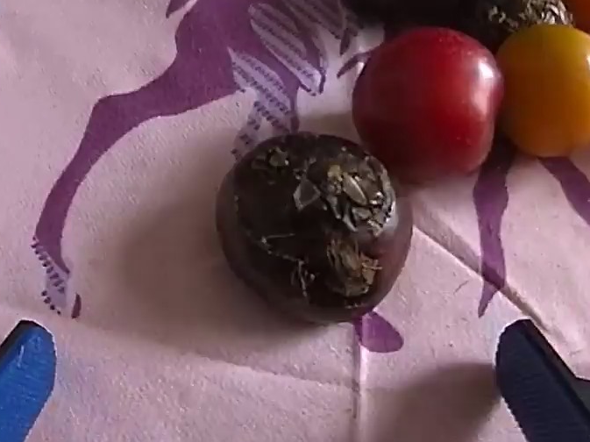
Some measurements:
[request] Determine the physical width of the dark brown round fruit at 313,219.
[reply] roughly 43 mm
[request] Distance of the dark brown round fruit at 313,219 from the lens?
[reply] roughly 106 mm
[request] Distance of the red fruit at 430,92 from the lens?
[reply] roughly 117 mm
